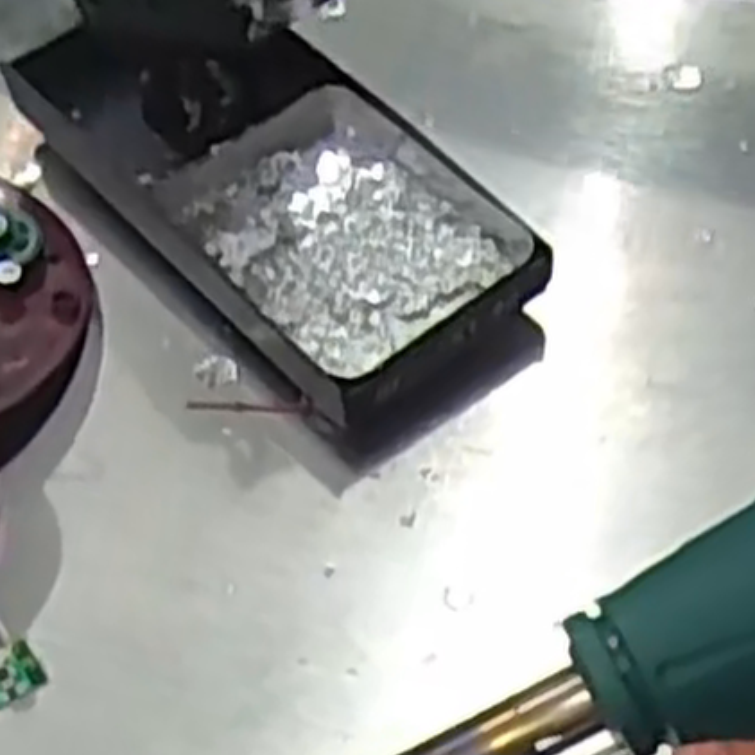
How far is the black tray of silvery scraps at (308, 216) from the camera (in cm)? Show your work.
Edge pixels: (67, 32), (429, 411)
Physical span ≈ 15.1 cm
Span in the image = √((429 − 67)² + (411 − 32)²) = 524 px
Focal length ≈ 1410 px
Depth = focal length × physical span ÷ span in the image = 1410 × 15.1 ÷ 524 = 40.6 cm
